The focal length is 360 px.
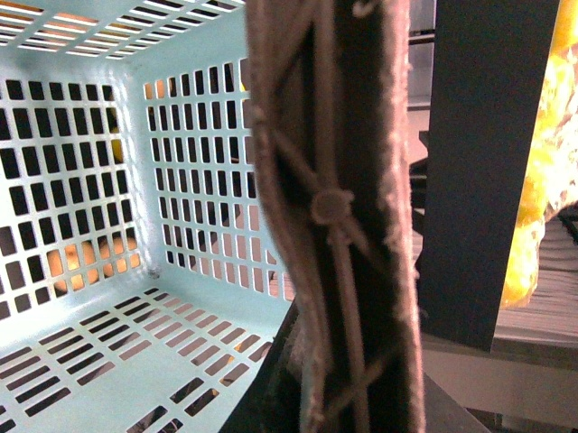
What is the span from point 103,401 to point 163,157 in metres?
0.196

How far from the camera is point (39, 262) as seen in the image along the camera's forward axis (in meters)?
0.277

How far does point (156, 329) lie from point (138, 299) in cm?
5.3

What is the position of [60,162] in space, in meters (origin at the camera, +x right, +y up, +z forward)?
(-0.158, 0.040, 0.247)

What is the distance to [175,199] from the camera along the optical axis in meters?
0.333

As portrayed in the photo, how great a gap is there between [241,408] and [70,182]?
276mm

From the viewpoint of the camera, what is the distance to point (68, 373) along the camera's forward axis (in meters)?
0.243

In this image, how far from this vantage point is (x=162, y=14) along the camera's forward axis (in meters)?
0.214

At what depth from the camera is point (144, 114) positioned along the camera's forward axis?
1.019 feet

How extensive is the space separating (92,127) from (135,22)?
0.087 m

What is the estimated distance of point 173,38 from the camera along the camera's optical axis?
260mm

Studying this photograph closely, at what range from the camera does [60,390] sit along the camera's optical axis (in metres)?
0.229

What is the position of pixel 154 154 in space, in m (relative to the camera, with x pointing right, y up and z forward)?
(-0.122, 0.061, 0.328)

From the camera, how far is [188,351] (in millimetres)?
268

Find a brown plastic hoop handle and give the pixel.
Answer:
(330, 180)
